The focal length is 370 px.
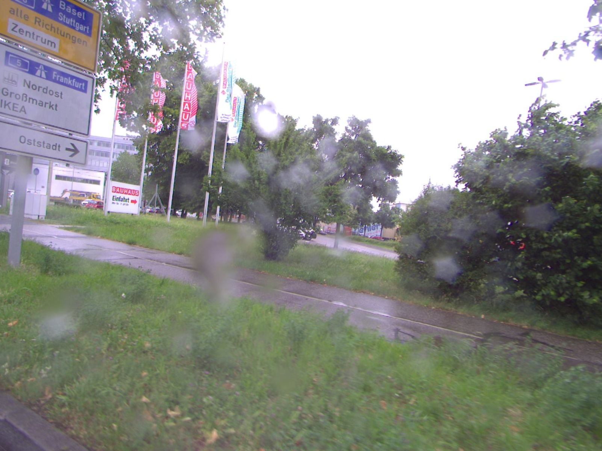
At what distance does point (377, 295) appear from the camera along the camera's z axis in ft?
30.6

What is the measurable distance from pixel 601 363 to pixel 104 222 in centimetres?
2063

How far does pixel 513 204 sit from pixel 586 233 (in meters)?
1.37

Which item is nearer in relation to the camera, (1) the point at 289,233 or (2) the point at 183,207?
(1) the point at 289,233

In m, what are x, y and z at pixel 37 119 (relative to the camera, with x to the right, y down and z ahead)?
(-4.65, -1.80, 6.45)

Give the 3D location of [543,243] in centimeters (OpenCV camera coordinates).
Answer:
(541, 39, 847)

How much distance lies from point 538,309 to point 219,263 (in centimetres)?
874

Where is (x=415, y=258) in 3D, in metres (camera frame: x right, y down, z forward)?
(3.09, 0.85, 10.10)

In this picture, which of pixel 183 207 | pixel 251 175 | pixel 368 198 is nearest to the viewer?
pixel 251 175

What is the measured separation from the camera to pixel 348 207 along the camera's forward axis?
14012 millimetres

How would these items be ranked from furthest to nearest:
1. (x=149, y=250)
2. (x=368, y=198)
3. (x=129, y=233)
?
(x=368, y=198) > (x=129, y=233) > (x=149, y=250)

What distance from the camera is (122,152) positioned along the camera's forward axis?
736 cm

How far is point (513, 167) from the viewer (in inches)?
342

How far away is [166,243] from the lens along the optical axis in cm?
1422

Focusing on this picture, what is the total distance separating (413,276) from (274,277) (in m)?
3.68

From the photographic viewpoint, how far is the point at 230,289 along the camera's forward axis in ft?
25.5

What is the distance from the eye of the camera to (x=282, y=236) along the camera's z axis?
13201 millimetres

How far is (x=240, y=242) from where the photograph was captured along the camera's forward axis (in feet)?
58.2

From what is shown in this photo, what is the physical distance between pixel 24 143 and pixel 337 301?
6.53 m

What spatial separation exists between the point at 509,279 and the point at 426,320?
337 cm

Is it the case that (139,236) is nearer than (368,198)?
Yes

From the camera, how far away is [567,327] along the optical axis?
25.3ft
